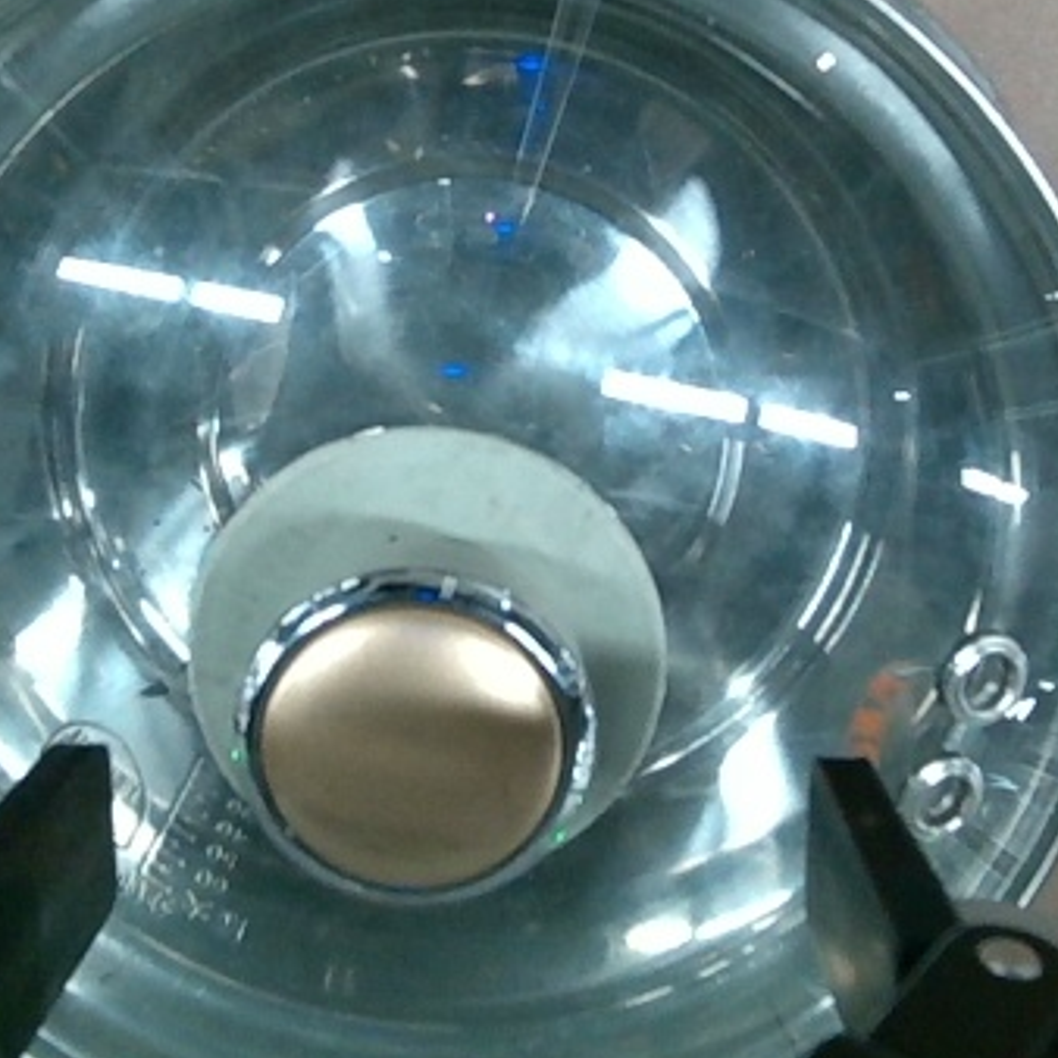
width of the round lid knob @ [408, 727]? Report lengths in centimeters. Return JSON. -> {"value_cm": 3.8}
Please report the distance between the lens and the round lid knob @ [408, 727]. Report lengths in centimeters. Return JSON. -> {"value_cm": 14.4}
